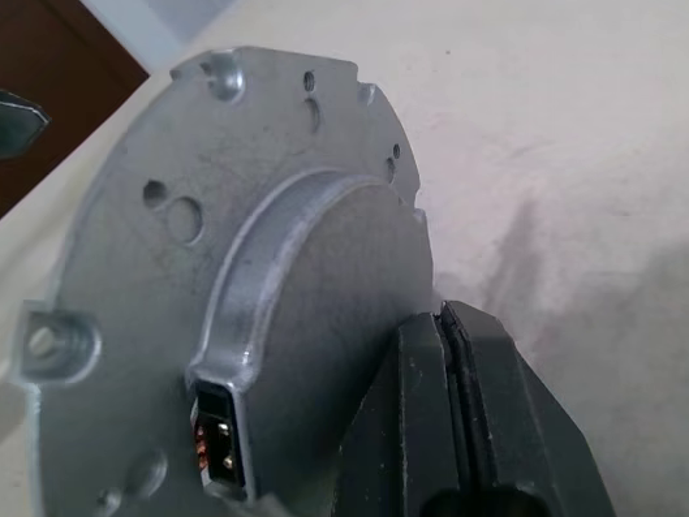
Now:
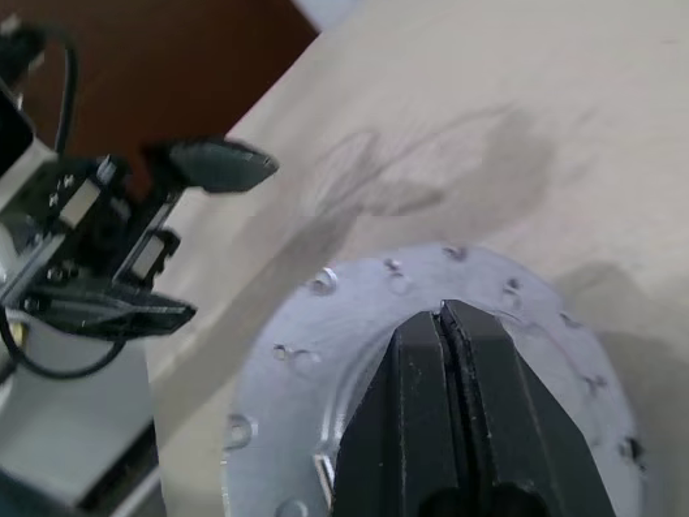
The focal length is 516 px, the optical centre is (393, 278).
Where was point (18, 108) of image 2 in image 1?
out of view
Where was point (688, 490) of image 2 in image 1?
hidden
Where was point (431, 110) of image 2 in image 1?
hidden
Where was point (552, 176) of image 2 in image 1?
hidden
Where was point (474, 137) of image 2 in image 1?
hidden
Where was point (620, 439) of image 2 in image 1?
hidden
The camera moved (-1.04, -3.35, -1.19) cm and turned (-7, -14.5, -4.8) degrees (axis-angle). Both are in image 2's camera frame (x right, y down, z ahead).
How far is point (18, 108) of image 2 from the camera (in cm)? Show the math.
Match in image 1: out of view, so can't triangulate
Depth by eye ≈ 21.0 cm
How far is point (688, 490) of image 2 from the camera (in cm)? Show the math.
Match in image 1: hidden, so can't triangulate
Depth by eye ≈ 12.4 cm
